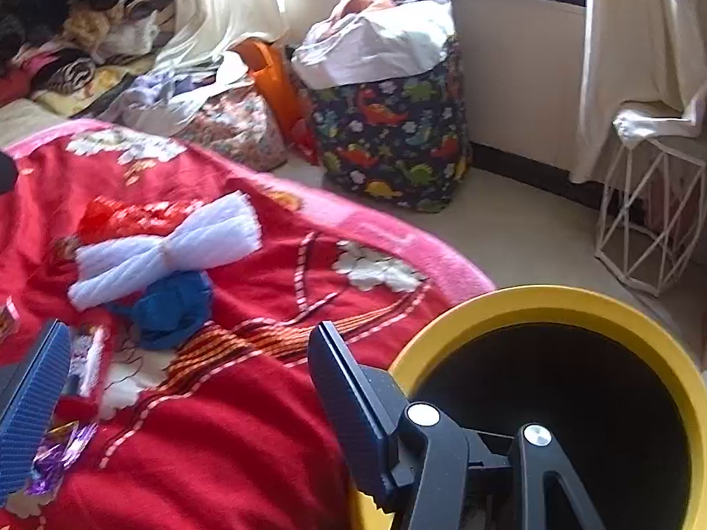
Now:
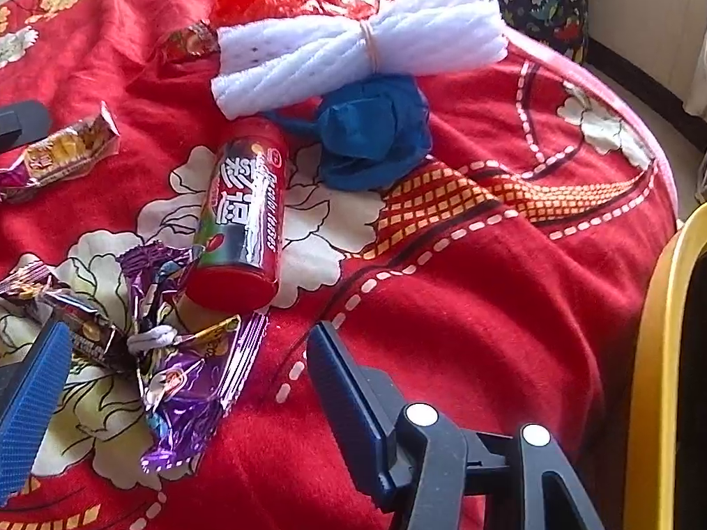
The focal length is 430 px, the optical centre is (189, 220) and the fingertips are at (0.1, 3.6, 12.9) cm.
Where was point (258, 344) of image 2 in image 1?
[89, 437]
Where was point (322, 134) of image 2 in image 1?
[134, 317]
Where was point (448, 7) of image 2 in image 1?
[214, 223]
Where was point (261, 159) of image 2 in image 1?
[96, 335]
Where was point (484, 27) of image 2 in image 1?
[234, 235]
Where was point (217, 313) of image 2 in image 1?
[65, 420]
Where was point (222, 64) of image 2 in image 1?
[80, 272]
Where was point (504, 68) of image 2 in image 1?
[290, 242]
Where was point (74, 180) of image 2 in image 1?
out of view
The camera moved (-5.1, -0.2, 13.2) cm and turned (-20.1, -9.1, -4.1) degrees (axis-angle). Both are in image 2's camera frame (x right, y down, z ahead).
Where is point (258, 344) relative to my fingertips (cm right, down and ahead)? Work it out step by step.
In image 1: (89, 437)
Lens distortion: too large to triangulate
Depth by eye: about 14.2 cm
Right of the camera: about 2.4 cm
Down from the camera: about 4.3 cm
From the fingertips = (right, down, depth) - fingertips = (2.4, 4.3, 14.2) - (0.1, 3.6, 12.9) = (2.3, 0.7, 1.3) cm
Would closing now pinch that exact spot? maybe
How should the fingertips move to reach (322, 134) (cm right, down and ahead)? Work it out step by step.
In image 1: (134, 317)
Lens distortion: too large to triangulate
Depth by eye: about 18.4 cm
Right of the camera: about 6.0 cm
Down from the camera: about -3.9 cm
From the fingertips = (right, down, depth) - fingertips = (6.0, -3.9, 18.4) - (0.1, 3.6, 12.9) = (5.9, -7.5, 5.5) cm
Would closing now pinch that exact spot? no
